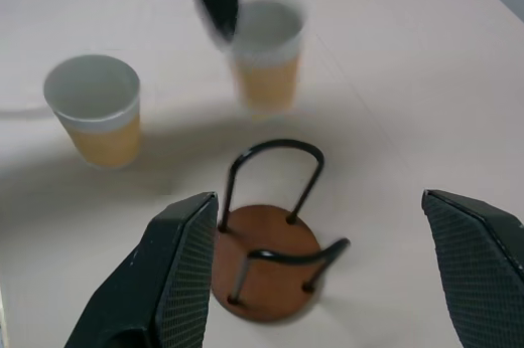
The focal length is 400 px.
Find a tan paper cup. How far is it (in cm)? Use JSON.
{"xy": [99, 137], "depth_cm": 31.8}
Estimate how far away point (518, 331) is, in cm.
6.5
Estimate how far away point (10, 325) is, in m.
0.305
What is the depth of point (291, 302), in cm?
32.2
